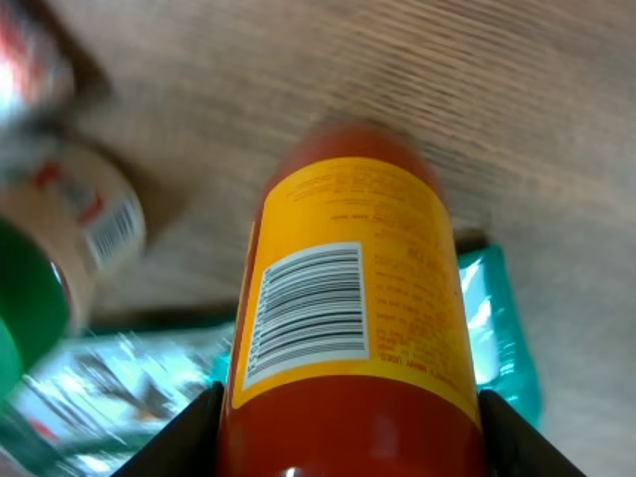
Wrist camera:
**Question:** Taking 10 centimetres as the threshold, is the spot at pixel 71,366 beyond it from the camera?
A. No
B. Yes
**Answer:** B

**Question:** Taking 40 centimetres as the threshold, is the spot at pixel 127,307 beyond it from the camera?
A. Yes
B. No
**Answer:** B

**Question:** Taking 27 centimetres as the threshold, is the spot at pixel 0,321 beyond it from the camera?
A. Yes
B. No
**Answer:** B

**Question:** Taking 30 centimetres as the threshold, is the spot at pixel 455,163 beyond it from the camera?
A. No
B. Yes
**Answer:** A

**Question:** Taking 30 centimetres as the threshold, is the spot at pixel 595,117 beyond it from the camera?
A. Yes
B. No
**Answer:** B

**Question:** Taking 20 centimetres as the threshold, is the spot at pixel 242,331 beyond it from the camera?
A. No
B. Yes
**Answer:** A

